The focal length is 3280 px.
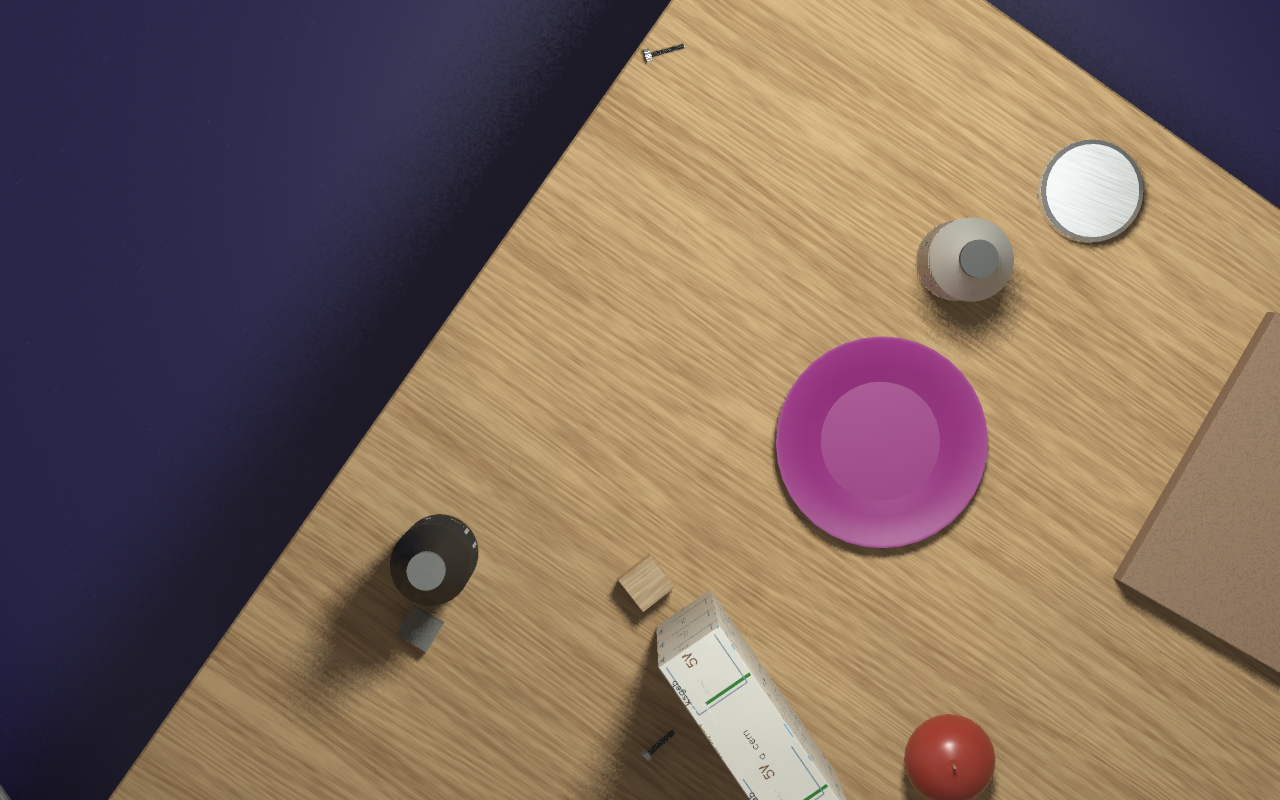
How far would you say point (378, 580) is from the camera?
2765mm

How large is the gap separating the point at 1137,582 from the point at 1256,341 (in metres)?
0.224

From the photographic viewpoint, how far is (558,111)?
342.8cm

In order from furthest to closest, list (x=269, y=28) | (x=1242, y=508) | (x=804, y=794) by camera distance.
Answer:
1. (x=269, y=28)
2. (x=1242, y=508)
3. (x=804, y=794)

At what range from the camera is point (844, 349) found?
2.737 metres

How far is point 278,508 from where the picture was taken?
3442 mm

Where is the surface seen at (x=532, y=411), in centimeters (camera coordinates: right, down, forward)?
(-9.0, 1.0, 276.0)

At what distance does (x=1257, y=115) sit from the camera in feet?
11.249

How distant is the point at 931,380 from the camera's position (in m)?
2.748

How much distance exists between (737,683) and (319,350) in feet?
3.578

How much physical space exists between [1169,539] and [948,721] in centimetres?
23.7

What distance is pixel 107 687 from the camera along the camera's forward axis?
3.448 meters

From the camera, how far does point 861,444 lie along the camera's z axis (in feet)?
9.046

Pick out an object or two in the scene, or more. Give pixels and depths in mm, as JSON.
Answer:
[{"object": "cube", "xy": [646, 582], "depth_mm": 2731}, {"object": "can", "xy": [1090, 191], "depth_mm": 2719}]

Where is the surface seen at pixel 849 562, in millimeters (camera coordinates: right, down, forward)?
(176, 137, 2764)

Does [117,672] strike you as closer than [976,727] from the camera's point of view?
No

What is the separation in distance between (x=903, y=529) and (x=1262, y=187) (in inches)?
34.38

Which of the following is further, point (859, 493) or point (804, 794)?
point (859, 493)
